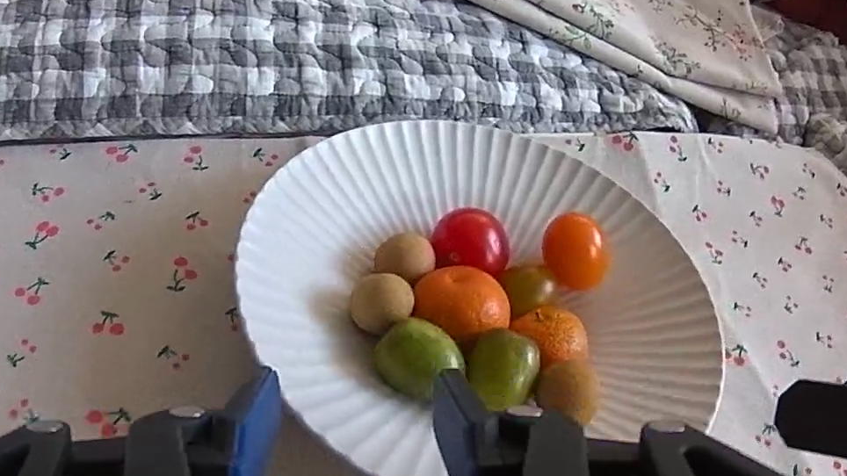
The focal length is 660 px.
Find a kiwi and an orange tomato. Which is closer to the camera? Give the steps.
Kiwi: at (568, 388), depth: about 23.0 cm
Orange tomato: at (575, 250), depth: about 28.4 cm
Compare the depths: 23.0 < 28.4
Answer: kiwi
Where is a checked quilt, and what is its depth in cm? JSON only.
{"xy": [101, 8], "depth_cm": 35.0}
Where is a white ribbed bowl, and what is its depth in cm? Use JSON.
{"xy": [655, 331], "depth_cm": 27.3}
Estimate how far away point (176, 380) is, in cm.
25.4
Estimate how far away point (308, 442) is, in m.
0.242
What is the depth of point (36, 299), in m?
0.269
